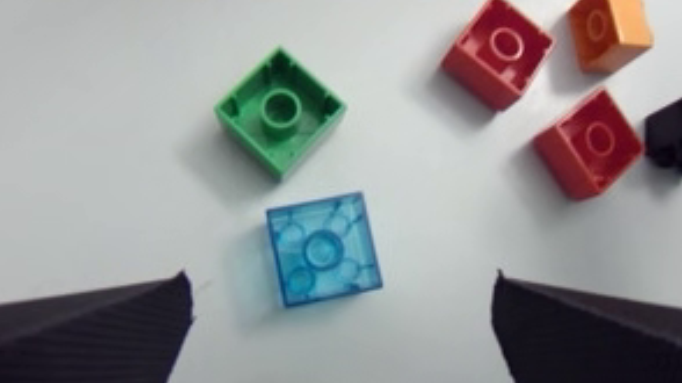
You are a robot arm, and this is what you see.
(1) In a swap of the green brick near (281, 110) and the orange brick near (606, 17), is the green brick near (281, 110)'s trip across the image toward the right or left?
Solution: right
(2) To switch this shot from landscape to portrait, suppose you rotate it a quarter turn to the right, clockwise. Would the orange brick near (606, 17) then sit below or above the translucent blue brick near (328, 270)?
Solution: below
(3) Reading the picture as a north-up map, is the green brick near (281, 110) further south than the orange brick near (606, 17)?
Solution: yes
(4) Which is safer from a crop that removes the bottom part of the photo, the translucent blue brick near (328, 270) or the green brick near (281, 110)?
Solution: the green brick
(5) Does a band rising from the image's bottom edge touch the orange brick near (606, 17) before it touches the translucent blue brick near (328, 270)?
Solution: no
